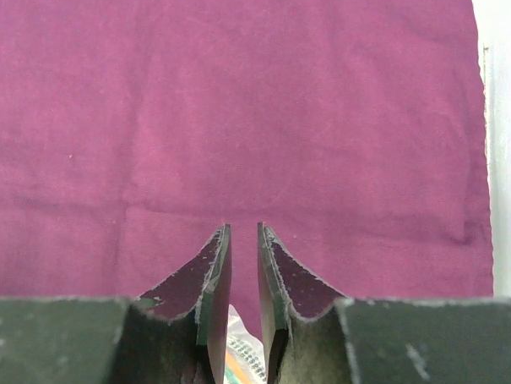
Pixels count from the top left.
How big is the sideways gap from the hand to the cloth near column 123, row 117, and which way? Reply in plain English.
Around 9.5 cm to the left.
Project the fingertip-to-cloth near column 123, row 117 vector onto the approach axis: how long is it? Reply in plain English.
Approx. 14.3 cm.
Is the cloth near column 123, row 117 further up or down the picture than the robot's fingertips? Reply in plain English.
The cloth near column 123, row 117 is further up in the picture.
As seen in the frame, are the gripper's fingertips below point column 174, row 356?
No.
